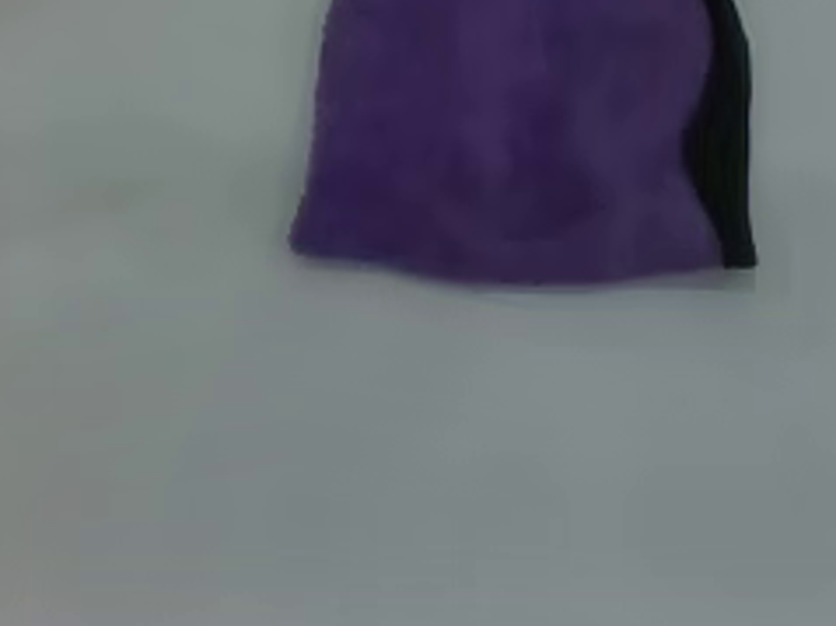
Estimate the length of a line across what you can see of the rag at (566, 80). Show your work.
Physical span ≈ 11.6 cm
Edge pixels: (316, 80), (750, 80)
Apparent span = 750 - 316 = 434 px
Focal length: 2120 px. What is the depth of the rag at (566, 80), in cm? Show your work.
Distance from the camera = focal length · physical span / apparent span = 2120 · 11.6 / 434 = 56.7 cm
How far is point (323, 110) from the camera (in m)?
0.565
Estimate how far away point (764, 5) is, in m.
0.583
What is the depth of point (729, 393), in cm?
52.4
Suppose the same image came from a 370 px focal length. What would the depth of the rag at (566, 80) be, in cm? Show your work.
Distance from the camera = focal length · physical span / apparent span = 370 · 11.6 / 434 = 9.9 cm
